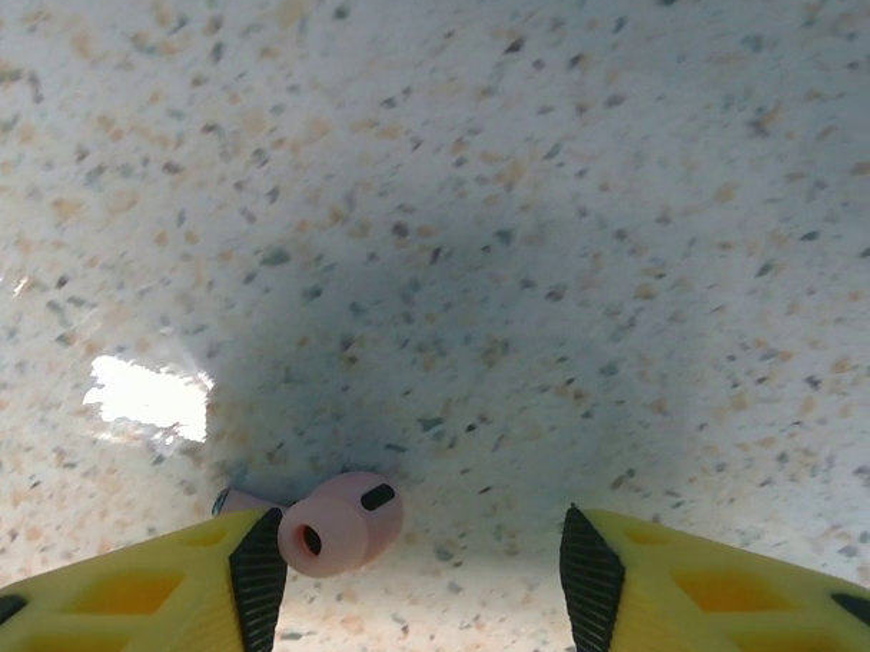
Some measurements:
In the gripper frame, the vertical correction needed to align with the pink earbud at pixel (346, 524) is 0.8 cm up.
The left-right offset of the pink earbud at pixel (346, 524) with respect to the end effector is 1.2 cm to the left.
